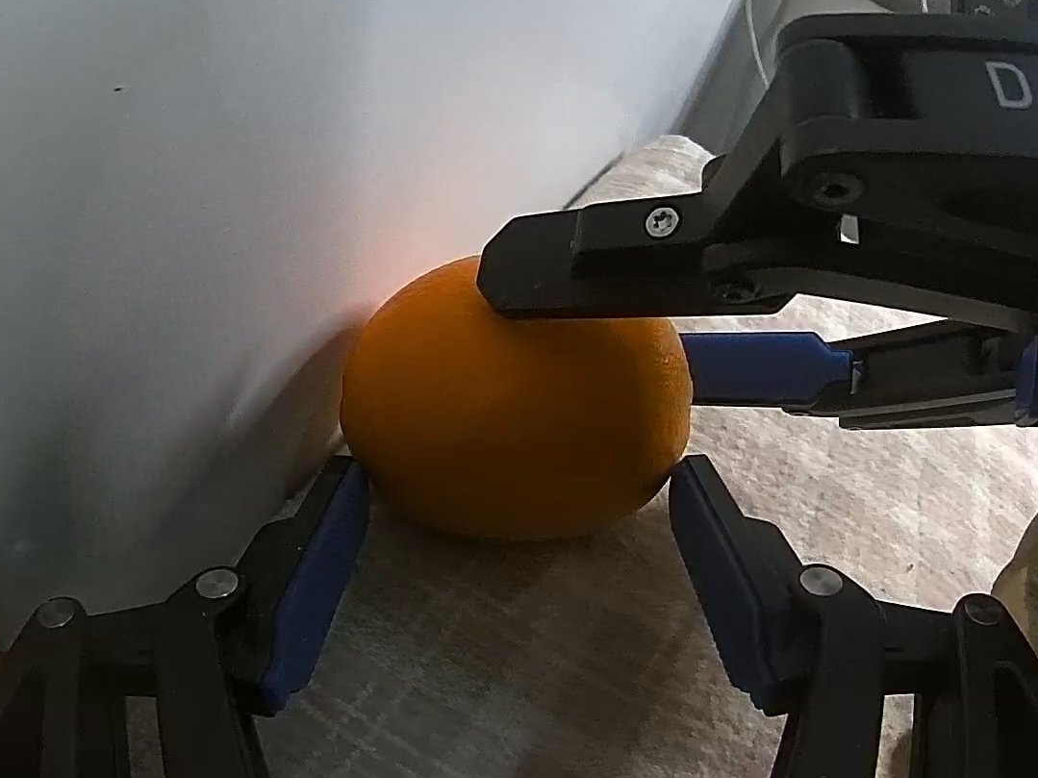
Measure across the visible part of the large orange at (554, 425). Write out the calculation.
True span ≈ 6.7 cm
Edges: (349, 358), (674, 464)
Apparent span = √((674 - 349)² + (464 - 358)²) = 342 px
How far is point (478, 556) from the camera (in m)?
0.127
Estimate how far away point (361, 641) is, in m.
0.106
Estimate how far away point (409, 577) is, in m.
0.119
